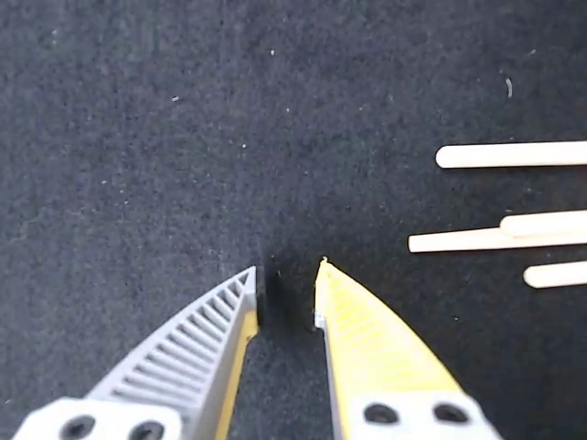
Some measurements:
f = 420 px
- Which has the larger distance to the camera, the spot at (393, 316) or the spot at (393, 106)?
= spot at (393, 106)
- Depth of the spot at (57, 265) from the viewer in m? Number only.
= 0.132
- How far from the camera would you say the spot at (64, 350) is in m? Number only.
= 0.134
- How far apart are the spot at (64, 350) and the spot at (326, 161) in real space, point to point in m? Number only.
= 0.102
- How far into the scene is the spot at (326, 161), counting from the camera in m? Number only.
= 0.120
